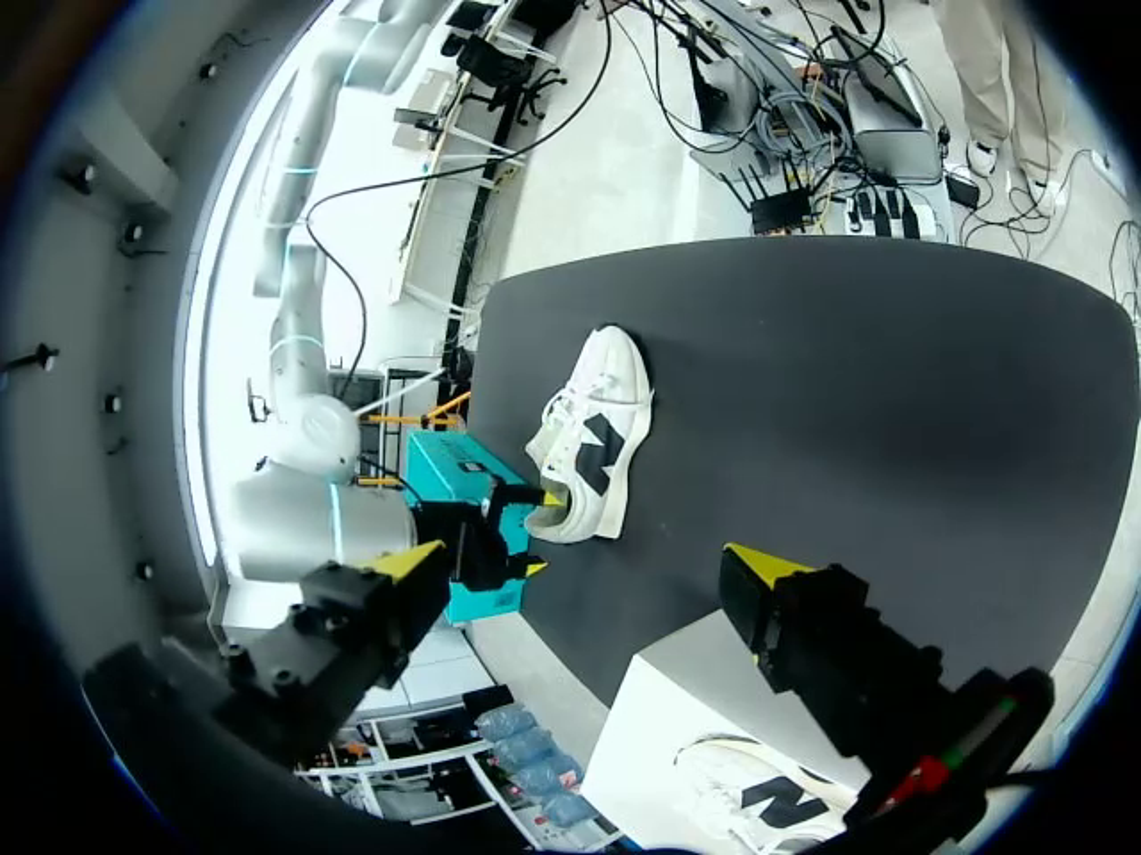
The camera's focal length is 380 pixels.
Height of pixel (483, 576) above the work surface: 21.6 centimeters
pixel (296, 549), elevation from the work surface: 39.4 centimeters
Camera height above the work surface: 35.0 centimeters
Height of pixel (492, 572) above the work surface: 20.8 centimeters
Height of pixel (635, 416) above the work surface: 2.3 centimeters
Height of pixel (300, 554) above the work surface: 39.0 centimeters
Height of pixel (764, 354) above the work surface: 0.0 centimeters
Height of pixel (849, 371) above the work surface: 0.0 centimeters
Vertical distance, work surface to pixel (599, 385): 5.6 centimeters
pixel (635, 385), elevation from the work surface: 2.9 centimeters
